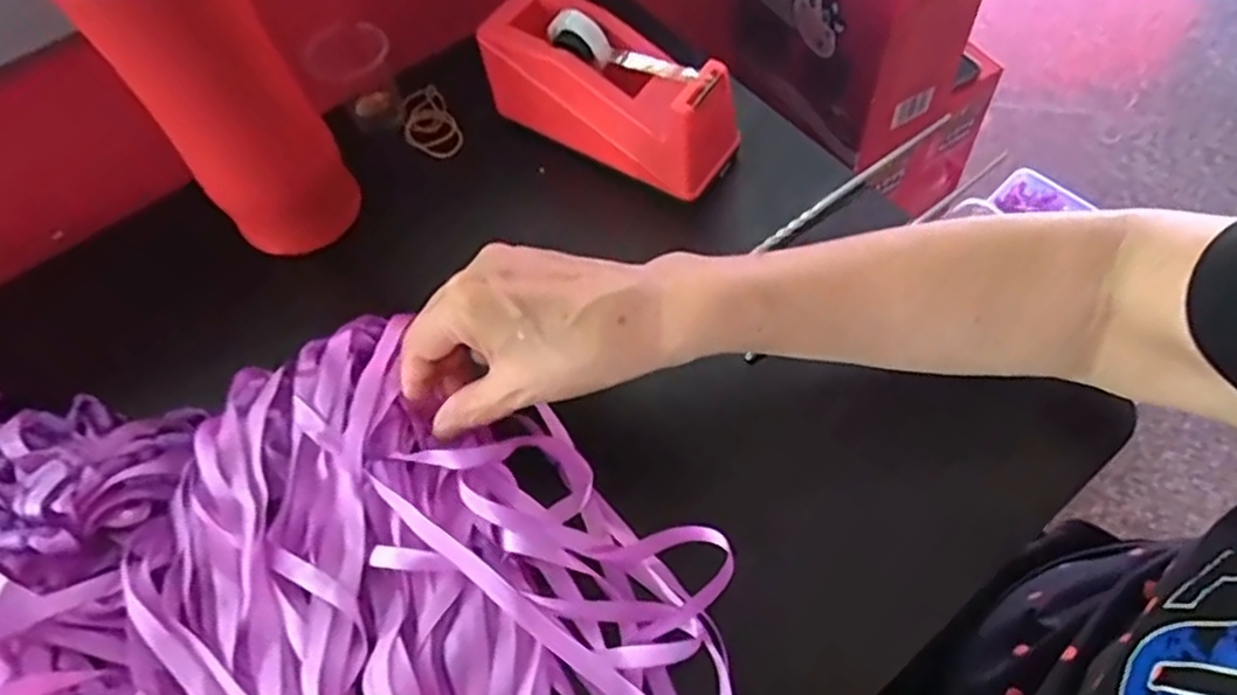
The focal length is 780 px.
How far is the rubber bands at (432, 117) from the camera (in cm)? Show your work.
Endpoints: (411, 93), (447, 159)
Real span ≈ 5.0 cm
Span in pixels = √((447 - 411)² + (159 - 93)²) = 75 px
Depth = focal length × real span / span in pixels = 780 × 5.0 / 75 = 52.0 cm
